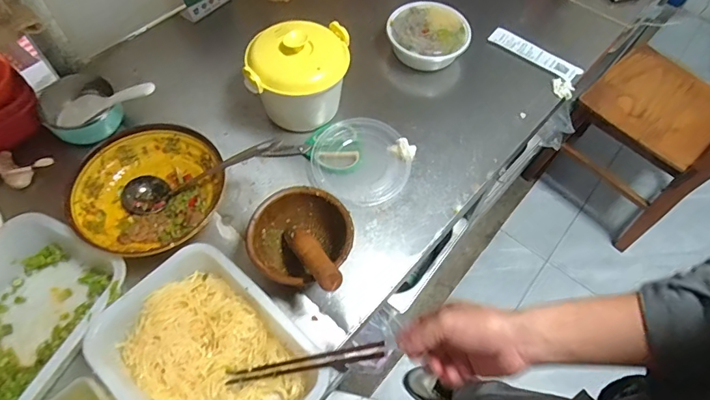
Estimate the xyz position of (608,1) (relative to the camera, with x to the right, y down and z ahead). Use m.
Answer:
(0.626, -0.491, 1.110)

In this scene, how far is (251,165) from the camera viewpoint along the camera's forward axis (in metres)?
0.805

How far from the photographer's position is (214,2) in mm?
999

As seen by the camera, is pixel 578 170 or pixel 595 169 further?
pixel 578 170

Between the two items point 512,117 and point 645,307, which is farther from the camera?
point 512,117

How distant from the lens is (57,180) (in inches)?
30.96

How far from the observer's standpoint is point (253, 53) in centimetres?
75.2

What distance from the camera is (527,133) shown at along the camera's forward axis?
872 mm

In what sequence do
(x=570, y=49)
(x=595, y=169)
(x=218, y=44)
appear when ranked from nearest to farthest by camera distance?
(x=218, y=44) → (x=570, y=49) → (x=595, y=169)

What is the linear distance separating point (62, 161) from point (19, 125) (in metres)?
0.084

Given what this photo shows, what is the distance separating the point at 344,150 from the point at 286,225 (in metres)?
0.197

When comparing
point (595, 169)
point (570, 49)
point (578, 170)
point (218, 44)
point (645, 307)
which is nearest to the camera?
point (645, 307)

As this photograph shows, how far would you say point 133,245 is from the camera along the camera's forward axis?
0.659 meters

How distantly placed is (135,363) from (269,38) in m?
0.534

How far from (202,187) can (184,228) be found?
0.076 m

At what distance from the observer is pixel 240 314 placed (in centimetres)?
62.2

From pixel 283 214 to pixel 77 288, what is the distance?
328mm

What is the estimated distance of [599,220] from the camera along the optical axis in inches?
65.67

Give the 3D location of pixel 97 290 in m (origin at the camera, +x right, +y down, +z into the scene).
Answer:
(-0.383, 0.134, 0.667)

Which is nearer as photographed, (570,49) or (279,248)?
(279,248)

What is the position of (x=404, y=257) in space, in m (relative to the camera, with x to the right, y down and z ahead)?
(0.079, 0.092, 0.715)

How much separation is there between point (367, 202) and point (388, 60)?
37.8 centimetres

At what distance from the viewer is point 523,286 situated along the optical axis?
5.074ft
